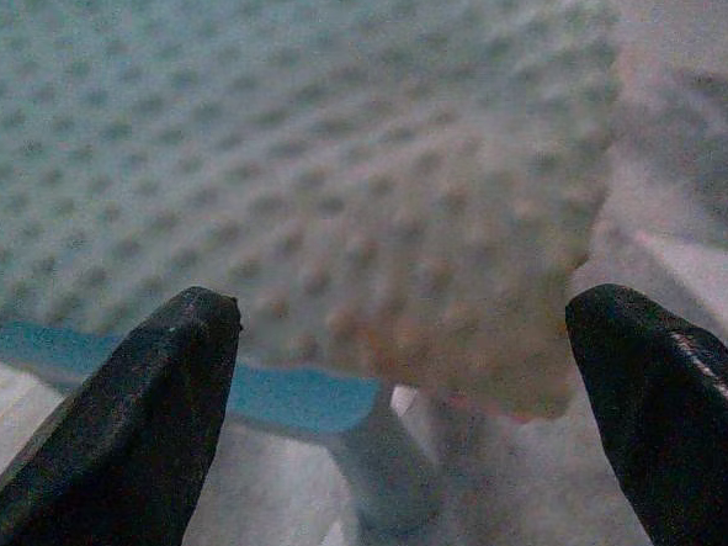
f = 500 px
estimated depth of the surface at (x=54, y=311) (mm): 154
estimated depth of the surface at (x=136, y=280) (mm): 149
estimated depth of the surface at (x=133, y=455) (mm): 61
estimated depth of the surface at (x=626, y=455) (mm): 82
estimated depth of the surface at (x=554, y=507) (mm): 484
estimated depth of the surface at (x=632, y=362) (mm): 79
